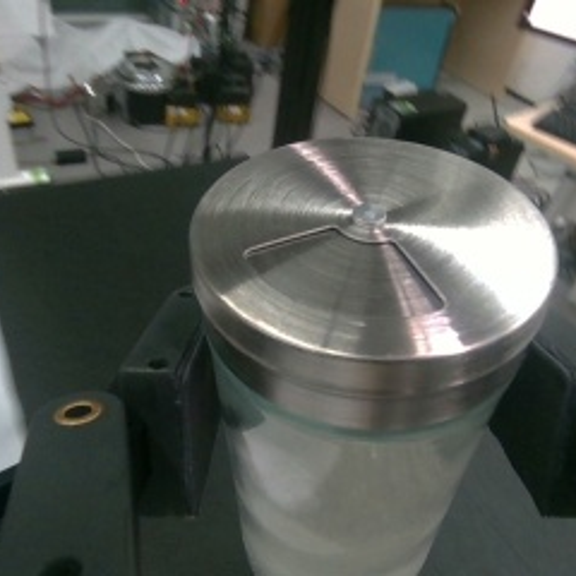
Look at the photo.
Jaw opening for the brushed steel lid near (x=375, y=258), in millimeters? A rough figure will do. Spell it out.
Forty-nine millimetres
